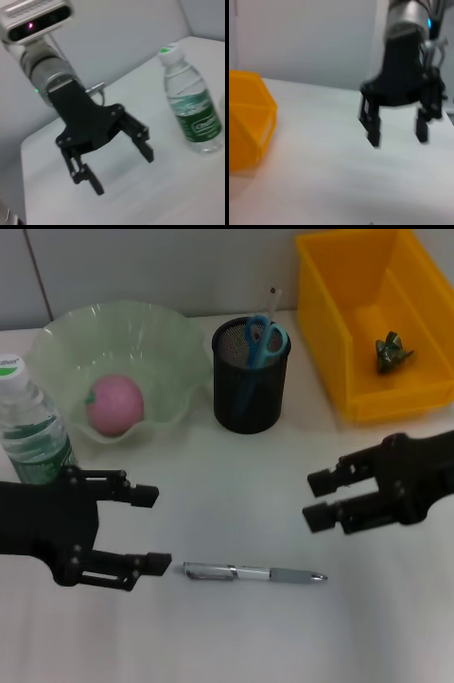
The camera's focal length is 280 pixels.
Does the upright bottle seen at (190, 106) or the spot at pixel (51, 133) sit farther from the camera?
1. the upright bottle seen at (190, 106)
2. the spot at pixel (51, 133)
2
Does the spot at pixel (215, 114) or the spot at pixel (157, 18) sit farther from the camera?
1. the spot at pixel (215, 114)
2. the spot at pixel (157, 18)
2
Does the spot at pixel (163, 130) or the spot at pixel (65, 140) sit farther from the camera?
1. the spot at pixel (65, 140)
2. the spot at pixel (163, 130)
2
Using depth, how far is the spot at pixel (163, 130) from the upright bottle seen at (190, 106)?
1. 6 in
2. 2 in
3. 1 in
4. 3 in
1
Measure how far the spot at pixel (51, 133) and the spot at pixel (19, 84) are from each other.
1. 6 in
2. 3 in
1
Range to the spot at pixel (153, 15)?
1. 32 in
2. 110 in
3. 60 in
1
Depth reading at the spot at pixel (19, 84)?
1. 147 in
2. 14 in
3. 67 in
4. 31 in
4
